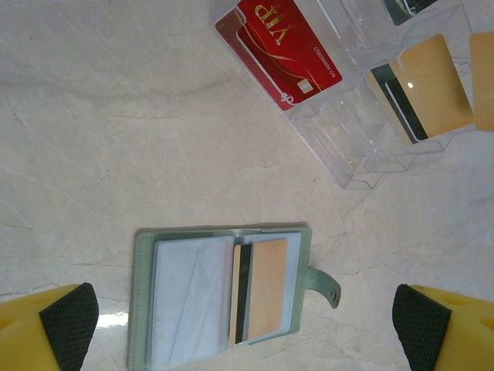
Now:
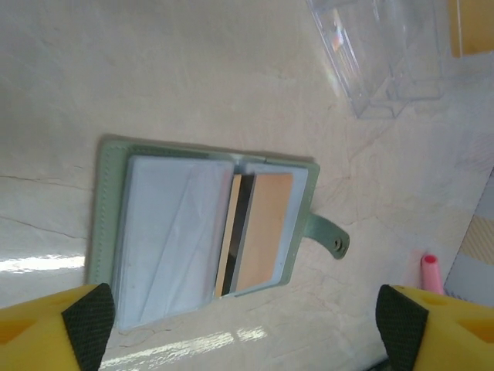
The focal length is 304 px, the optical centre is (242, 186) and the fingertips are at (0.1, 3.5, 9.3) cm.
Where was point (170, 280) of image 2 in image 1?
[190, 331]
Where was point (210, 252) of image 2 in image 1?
[221, 307]
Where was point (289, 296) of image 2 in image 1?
[304, 344]
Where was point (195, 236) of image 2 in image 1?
[208, 295]
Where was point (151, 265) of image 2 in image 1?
[175, 320]
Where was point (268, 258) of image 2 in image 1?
[275, 310]
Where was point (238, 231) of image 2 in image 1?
[244, 289]
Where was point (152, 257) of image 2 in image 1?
[175, 314]
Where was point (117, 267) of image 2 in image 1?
[150, 322]
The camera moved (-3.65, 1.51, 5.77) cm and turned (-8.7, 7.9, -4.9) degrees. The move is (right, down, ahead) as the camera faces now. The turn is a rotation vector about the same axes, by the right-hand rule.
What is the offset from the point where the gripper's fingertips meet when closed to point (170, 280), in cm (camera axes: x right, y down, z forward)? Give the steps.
Match in image 1: (190, 331)
Lens distortion: small
Without the rotation = (190, 331) rotated by (8.7, -7.9, 4.9) degrees = (140, 275)
Shift in x = 140 − 170 = -30 px
Pixels from centre = 140 − 242 = -102 px
Depth = (focal length × move right − pixels from centre × move ahead) ÷ shift = (304 × (-3.65) − (-102) × 5.77) ÷ (-30) = (-1109.6 − (-588.54)) ÷ (-30) = -521.06 ÷ (-30) = 17.4 cm
Right of the camera = (x − centre x) × depth ÷ focal length = (170 − 242) × 17.4 ÷ 304 = -4.1 cm
Down from the camera = (y − centre y) × depth ÷ focal length = (280 − 186) × 17.4 ÷ 304 = 5.4 cm
Offset = (right, down, depth) − fingertips = (-4.1, 5.4, 17.4) − (0.1, 3.5, 9.3) = (-4.2, 1.9, 8.1) cm
Between the fingers? no
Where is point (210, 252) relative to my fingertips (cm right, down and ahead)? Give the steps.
Match in image 1: (221, 307)
Lens distortion: small
Without the rotation = (221, 307) rotated by (8.7, -7.9, 4.9) degrees = (172, 254)
Shift in x = 172 − 210 = -38 px
Pixels from centre = 172 − 242 = -70 px
Depth = (focal length × move right − pixels from centre × move ahead) ÷ shift = (304 × (-3.65) − (-70) × 5.77) ÷ (-38) = (-1109.6 − (-403.9)) ÷ (-38) = -705.7 ÷ (-38) = 18.6 cm
Right of the camera = (x − centre x) × depth ÷ focal length = (210 − 242) × 18.6 ÷ 304 = -2.0 cm
Down from the camera = (y − centre y) × depth ÷ focal length = (252 − 186) × 18.6 ÷ 304 = 4.0 cm
Offset = (right, down, depth) − fingertips = (-2.0, 4.0, 18.6) − (0.1, 3.5, 9.3) = (-2.1, 0.5, 9.3) cm
Between the fingers? no
